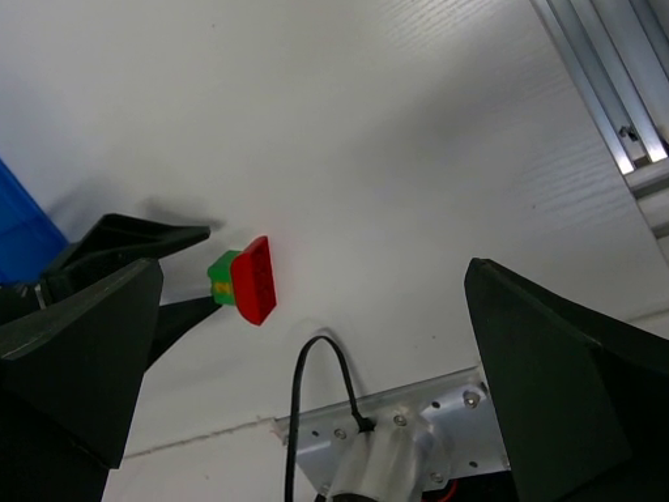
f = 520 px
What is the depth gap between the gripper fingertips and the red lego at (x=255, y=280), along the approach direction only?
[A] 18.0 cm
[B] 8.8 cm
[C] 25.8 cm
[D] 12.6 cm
D
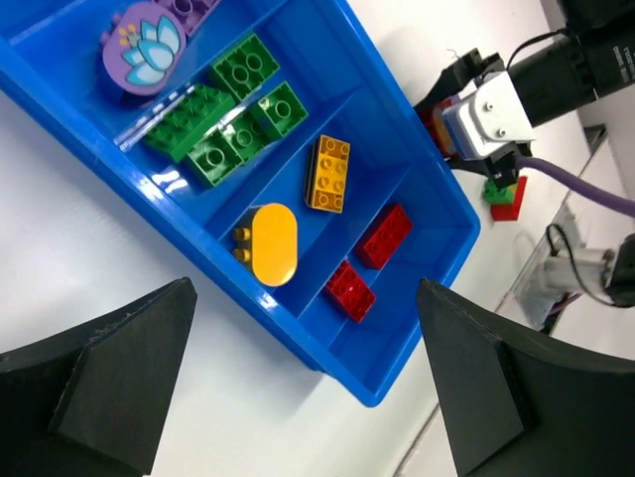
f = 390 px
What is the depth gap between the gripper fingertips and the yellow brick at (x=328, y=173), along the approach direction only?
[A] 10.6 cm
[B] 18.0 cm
B
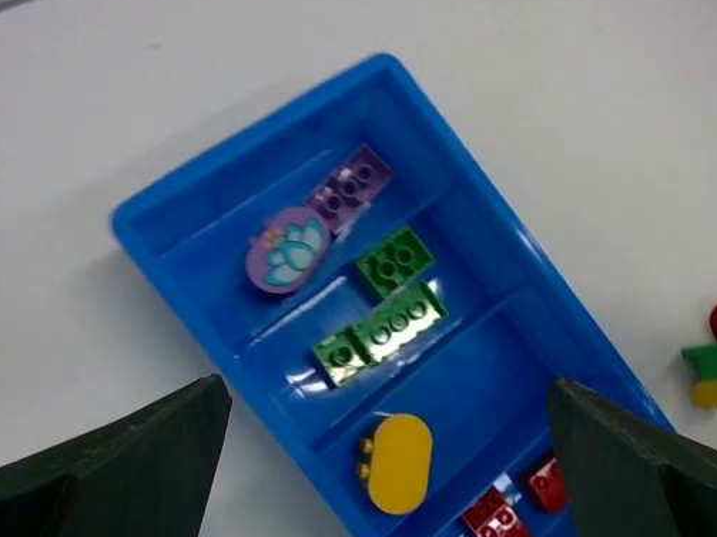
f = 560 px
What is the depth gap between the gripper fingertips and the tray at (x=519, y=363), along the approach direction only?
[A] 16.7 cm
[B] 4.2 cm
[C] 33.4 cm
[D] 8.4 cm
A
